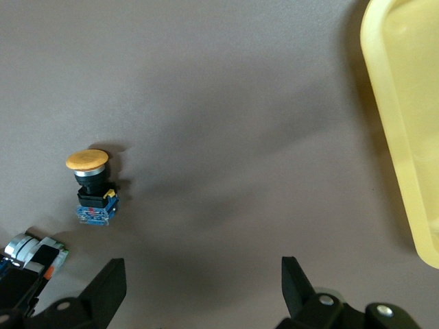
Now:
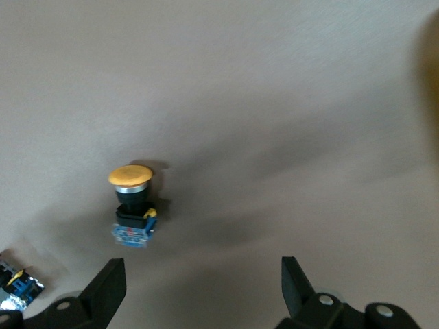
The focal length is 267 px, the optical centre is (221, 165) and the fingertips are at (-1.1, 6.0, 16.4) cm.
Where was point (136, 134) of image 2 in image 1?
[91, 120]
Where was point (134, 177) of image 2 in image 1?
[89, 162]
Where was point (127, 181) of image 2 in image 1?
[83, 165]
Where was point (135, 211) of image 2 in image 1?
[95, 192]
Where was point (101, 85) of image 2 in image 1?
[51, 72]
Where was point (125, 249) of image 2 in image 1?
[90, 227]
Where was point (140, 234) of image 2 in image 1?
[101, 213]
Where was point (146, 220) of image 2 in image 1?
[107, 200]
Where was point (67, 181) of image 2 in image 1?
[29, 166]
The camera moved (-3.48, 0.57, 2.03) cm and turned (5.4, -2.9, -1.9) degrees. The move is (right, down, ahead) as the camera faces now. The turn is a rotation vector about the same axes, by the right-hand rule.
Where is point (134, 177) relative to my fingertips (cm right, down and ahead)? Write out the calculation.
In image 1: (89, 162)
Lens distortion: small
Without the rotation = (89, 162) rotated by (-5.4, 2.9, 1.9) degrees = (105, 183)
Parallax in x = 105 - 134 = -29 px
Pixels from centre = 105 - 221 = -116 px
Depth = (focal length * move right - pixels from centre * move ahead) / parallax = (267 * (-3.48) - (-116) * 2.03) / (-29) = (-929.16 - (-235.48)) / (-29) = -693.68 / (-29) = 23.9 cm
Right of the camera = (x - centre x) * depth / focal length = (134 - 221) * 23.9 / 267 = -7.8 cm
Down from the camera = (y - centre y) * depth / focal length = (177 - 165) * 23.9 / 267 = 1.1 cm
Offset = (right, down, depth) - fingertips = (-7.8, 1.1, 23.9) - (-1.1, 6.0, 16.4) = (-6.7, -4.9, 7.5) cm
Between the fingers? no
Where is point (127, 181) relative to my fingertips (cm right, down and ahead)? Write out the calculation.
In image 1: (83, 165)
Lens distortion: small
Without the rotation = (83, 165) rotated by (-5.4, 2.9, 1.9) degrees = (99, 186)
Parallax in x = 99 - 127 = -28 px
Pixels from centre = 99 - 221 = -122 px
Depth = (focal length * move right - pixels from centre * move ahead) / parallax = (267 * (-3.48) - (-122) * 2.03) / (-28) = (-929.16 - (-247.66)) / (-28) = -681.5 / (-28) = 24.3 cm
Right of the camera = (x - centre x) * depth / focal length = (127 - 221) * 24.3 / 267 = -8.6 cm
Down from the camera = (y - centre y) * depth / focal length = (181 - 165) * 24.3 / 267 = 1.5 cm
Offset = (right, down, depth) - fingertips = (-8.6, 1.5, 24.3) - (-1.1, 6.0, 16.4) = (-7.5, -4.5, 7.9) cm
Between the fingers? no
